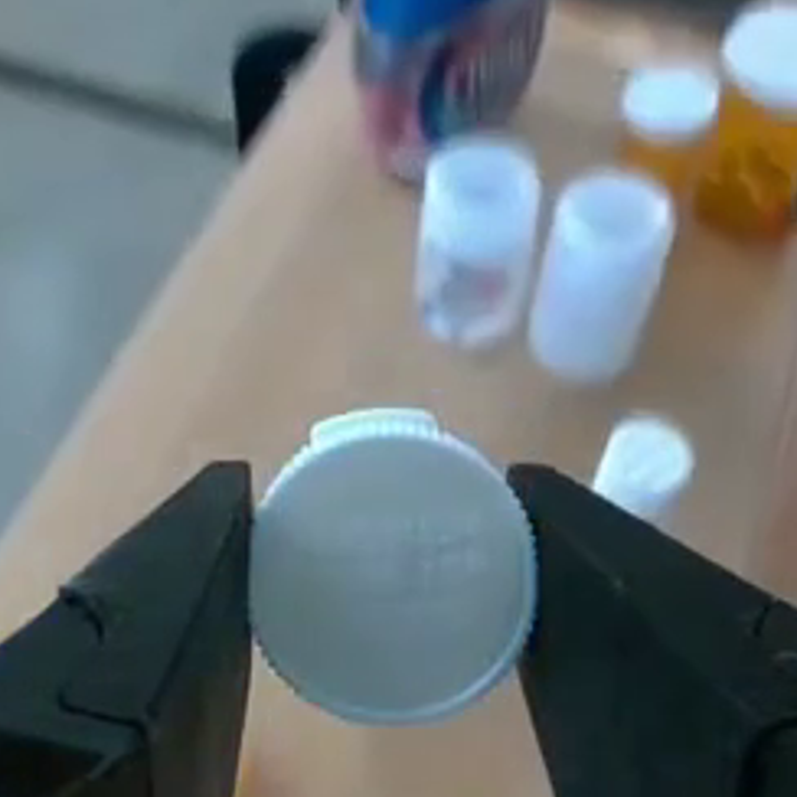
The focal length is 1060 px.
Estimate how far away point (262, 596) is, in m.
0.095
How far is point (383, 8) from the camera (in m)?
0.327
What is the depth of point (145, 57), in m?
1.984
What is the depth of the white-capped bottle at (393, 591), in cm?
9.3
